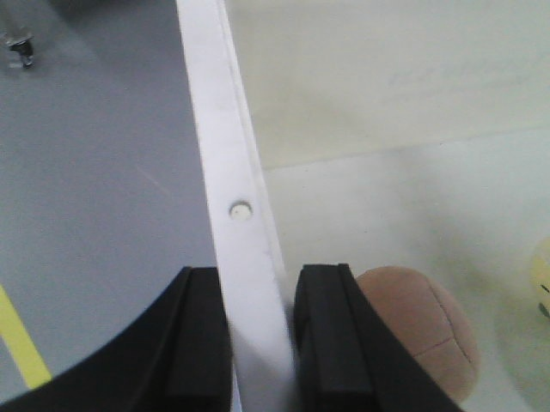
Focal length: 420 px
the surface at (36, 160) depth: 115.4 centimetres.
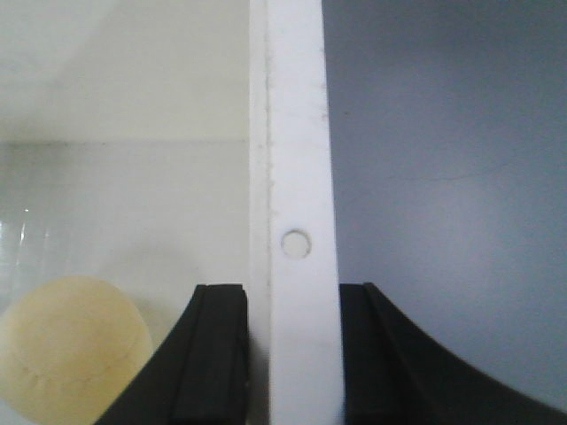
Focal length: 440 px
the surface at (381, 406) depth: 7.3 centimetres.
